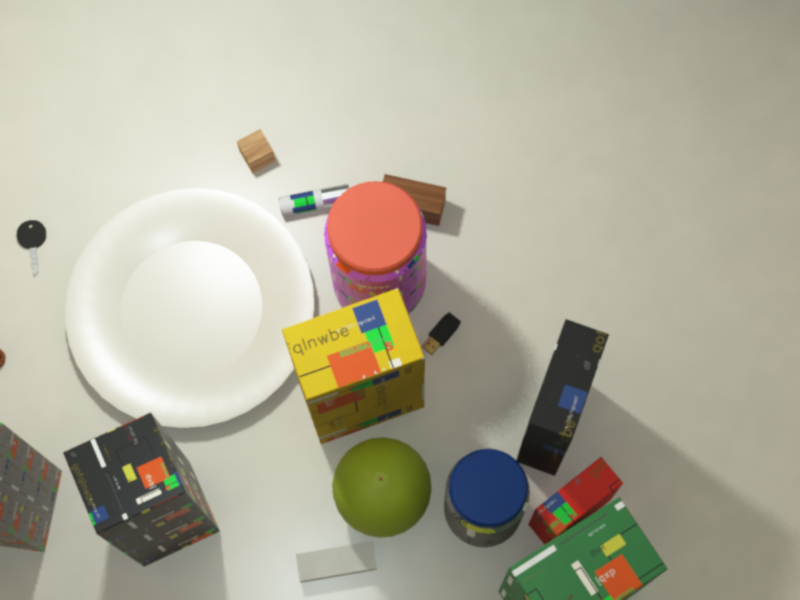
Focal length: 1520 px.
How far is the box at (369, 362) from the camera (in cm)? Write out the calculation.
Physical size ≈ 9.7 cm
Endpoints: (300, 387), (419, 345)
Size in the image = √((419 - 300)² + (387 - 345)²) = 126 px
Distance from the camera = focal length × physical size / size in the image = 1520 × 9.7 / 126 = 117.0 cm
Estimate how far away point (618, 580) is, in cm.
112.7
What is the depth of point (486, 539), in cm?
125.0
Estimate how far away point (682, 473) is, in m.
1.320
